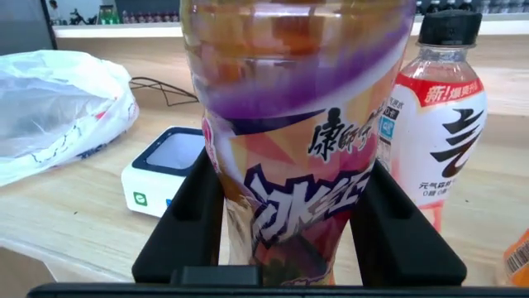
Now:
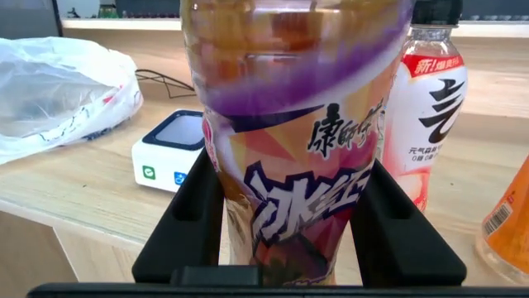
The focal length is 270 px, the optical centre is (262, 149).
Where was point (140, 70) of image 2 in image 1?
[137, 78]
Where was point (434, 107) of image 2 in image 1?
[448, 140]
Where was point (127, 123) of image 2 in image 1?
[123, 137]
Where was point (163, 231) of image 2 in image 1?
on the gripper
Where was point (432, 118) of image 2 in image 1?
[446, 152]
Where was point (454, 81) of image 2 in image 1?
[471, 111]
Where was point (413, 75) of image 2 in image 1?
[423, 105]
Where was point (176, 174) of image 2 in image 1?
[168, 201]
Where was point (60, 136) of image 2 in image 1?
[52, 156]
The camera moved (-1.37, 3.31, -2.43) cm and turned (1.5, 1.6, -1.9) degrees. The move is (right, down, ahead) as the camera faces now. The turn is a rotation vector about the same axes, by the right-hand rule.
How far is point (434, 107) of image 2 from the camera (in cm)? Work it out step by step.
Same point in image 1: (448, 140)
Lens distortion: small
With the camera's turn undone = (448, 140) rotated by (-1.5, -1.6, 1.9) degrees = (437, 153)
Disparity in y = 153 - 107 = 46 px
Pixels from centre = 153 - 149 = 4 px
Depth = (focal length × move down - pixels from centre × move ahead) / disparity = (270 × 3.31 - 4 × (-2.43)) / 46 = (893.7 - (-9.72)) / 46 = 903.42 / 46 = 19.6 cm
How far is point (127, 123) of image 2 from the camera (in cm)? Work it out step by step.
Same point in image 1: (123, 137)
Lens distortion: small
With the camera's turn undone = (123, 137) rotated by (-1.5, -1.6, 1.9) degrees = (114, 139)
Disparity in y = 139 - 123 = 16 px
Pixels from centre = 139 - 149 = -10 px
Depth = (focal length × move down - pixels from centre × move ahead) / disparity = (270 × 3.31 - (-10) × (-2.43)) / 16 = (893.7 - 24.3) / 16 = 869.4 / 16 = 54.3 cm
